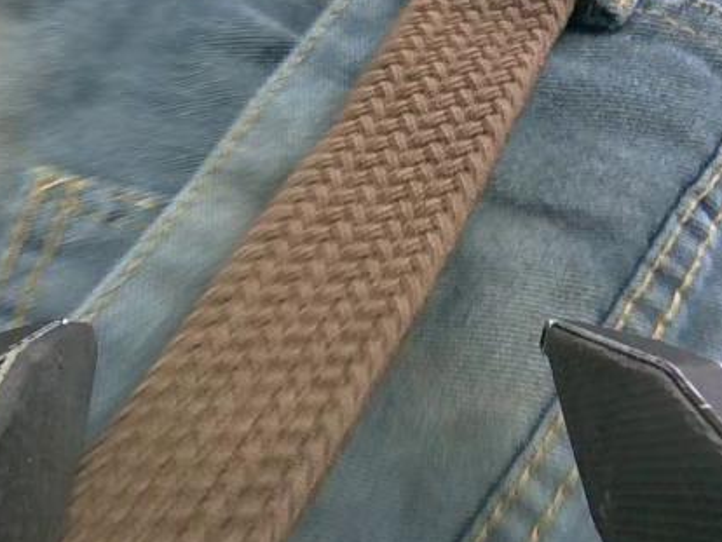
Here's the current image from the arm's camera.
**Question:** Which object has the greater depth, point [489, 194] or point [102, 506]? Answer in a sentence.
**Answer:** Of the two, point [489, 194] and point [102, 506], the farther is point [489, 194].

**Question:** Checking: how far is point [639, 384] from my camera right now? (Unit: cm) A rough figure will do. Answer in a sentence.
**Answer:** From the viewpoint of this photo, point [639, 384] is 8 centimeters away.

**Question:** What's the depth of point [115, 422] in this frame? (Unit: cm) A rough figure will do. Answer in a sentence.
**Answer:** From the lens, point [115, 422] is about 9 centimeters away.

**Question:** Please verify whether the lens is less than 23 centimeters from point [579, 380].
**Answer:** yes

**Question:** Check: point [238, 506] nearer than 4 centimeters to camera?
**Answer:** no

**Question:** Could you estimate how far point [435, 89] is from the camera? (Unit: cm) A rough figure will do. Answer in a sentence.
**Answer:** Seen from the camera, point [435, 89] lies at a depth of 13 centimeters.

